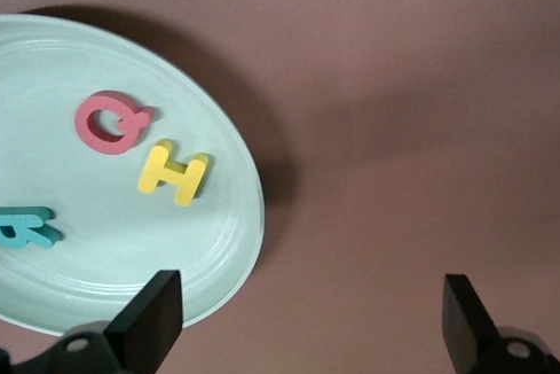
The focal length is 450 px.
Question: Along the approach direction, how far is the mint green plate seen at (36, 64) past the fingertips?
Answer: 2.4 inches

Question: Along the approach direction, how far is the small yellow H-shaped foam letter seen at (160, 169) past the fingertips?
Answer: 3.0 inches

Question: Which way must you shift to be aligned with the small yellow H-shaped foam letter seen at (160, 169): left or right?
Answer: Left

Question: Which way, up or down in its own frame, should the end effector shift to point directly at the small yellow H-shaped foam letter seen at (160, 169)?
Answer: Up

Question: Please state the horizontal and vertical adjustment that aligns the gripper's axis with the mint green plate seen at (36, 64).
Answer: Left 5.5 inches; up 3.5 inches

